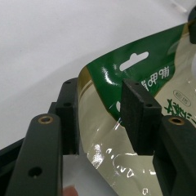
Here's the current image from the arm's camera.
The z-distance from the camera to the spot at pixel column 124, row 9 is 9.8 inches.
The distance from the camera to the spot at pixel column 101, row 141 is 4.6 inches.
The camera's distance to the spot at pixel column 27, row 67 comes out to 5.6 inches.
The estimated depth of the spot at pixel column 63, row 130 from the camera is 3.1 inches.
